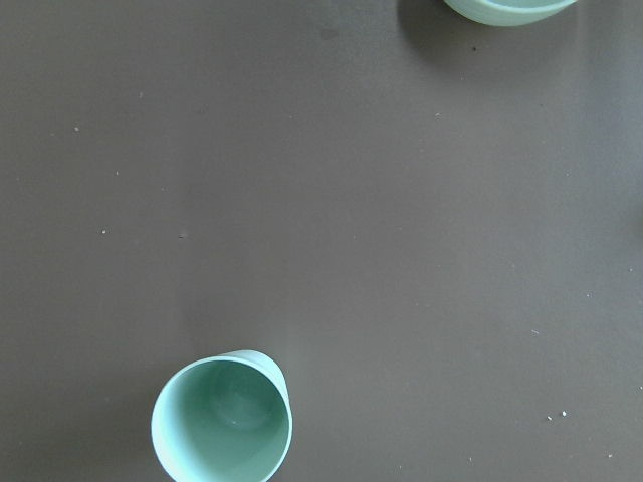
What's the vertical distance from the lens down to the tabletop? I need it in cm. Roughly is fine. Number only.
34

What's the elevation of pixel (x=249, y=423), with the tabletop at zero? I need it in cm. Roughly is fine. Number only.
0

